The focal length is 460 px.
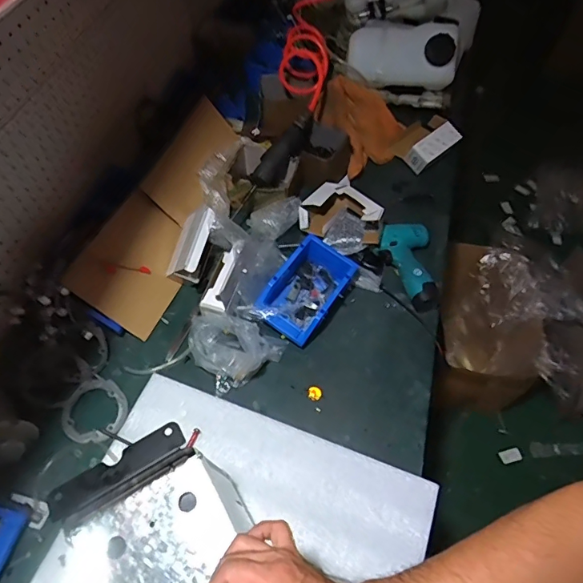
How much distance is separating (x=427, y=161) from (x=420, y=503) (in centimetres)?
71.9

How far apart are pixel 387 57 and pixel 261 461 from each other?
0.939 metres

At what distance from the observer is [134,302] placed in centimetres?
84.9

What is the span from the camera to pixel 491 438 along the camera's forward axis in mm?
1463

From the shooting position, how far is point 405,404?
797mm

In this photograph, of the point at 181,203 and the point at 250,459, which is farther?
the point at 181,203

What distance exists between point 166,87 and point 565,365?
123.7cm

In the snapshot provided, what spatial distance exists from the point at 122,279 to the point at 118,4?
54.4 cm

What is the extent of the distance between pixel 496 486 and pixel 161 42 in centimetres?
154.7

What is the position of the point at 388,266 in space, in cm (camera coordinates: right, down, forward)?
(19.7, -5.1, 92.5)

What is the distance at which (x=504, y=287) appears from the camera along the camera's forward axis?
1.419m

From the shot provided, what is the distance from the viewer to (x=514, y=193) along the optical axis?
6.660ft

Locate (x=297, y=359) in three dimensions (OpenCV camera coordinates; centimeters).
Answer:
(1.1, 12.5, 83.3)

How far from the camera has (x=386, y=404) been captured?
0.797 meters

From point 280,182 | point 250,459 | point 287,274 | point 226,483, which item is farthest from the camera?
point 280,182

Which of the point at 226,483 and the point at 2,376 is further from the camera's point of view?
the point at 2,376

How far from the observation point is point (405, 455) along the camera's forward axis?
0.736 metres

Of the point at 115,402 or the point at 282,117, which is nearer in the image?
the point at 115,402

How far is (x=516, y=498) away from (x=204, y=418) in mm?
1130

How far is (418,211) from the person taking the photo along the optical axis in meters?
1.027

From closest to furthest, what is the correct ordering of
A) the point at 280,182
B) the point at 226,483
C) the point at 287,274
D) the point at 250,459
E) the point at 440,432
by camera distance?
1. the point at 226,483
2. the point at 250,459
3. the point at 287,274
4. the point at 280,182
5. the point at 440,432

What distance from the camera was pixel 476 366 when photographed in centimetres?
157.7

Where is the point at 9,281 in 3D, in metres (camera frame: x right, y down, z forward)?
(-0.482, -0.017, 0.781)
